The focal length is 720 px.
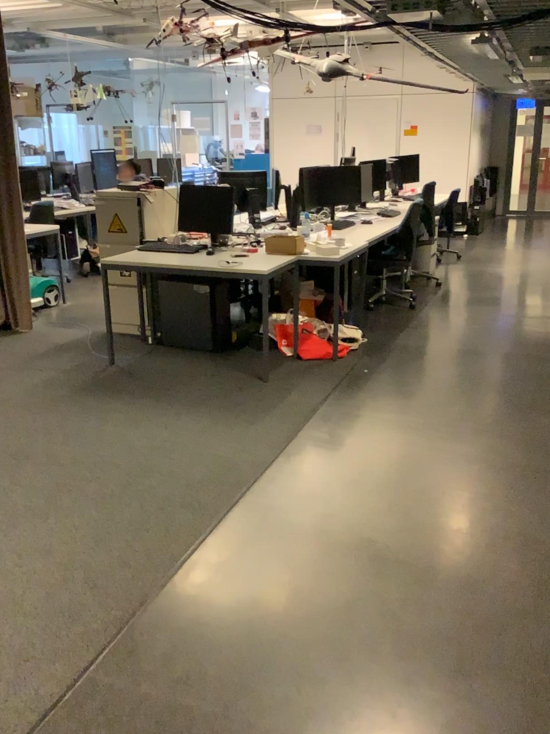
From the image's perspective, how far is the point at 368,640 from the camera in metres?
2.24

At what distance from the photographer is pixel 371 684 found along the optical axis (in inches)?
81.1

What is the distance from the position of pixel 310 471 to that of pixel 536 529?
104 centimetres

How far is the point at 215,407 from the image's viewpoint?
163 inches

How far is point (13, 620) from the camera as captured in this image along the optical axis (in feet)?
7.70

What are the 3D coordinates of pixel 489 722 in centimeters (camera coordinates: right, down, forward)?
(57, 94, 193)

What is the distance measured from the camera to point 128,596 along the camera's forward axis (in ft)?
8.09

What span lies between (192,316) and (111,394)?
3.00ft

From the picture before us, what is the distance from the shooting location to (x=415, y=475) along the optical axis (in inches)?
131

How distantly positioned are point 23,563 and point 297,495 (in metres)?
1.15

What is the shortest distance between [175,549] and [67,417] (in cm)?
154

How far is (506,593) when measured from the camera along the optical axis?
2.45m

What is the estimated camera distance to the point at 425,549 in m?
2.72

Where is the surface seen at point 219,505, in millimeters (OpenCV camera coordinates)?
(-237, 589, 3075)

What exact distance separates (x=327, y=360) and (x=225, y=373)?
726 mm

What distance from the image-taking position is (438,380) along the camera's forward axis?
4.60 m

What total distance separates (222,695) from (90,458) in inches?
68.0

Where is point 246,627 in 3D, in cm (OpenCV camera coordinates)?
(-9, 83, 231)
